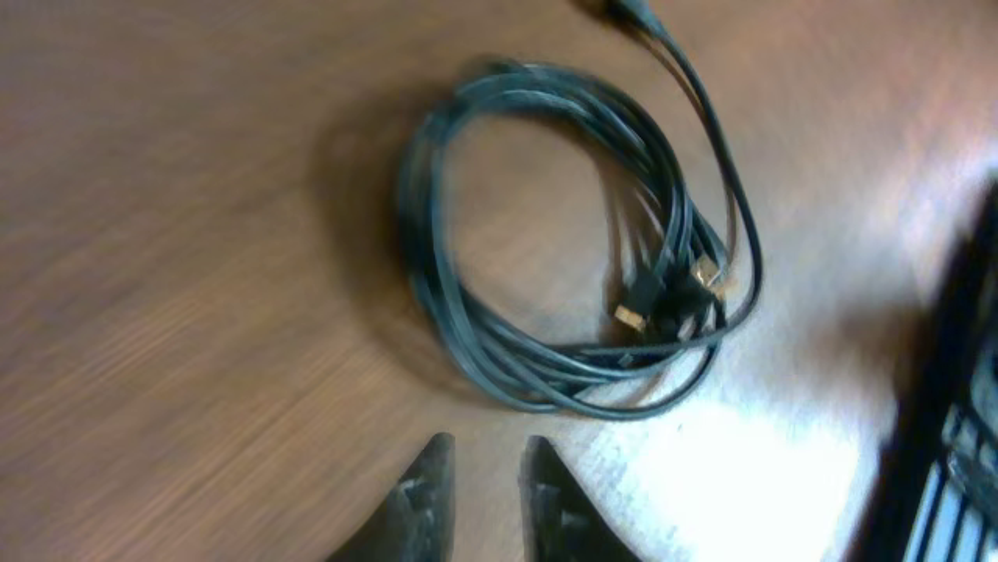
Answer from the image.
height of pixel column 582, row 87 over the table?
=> 1.5 cm
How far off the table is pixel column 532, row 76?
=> 1.5 cm
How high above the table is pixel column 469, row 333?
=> 1.9 cm
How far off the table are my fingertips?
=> 10.0 cm
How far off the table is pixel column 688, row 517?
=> 0.0 cm
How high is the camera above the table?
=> 19.3 cm
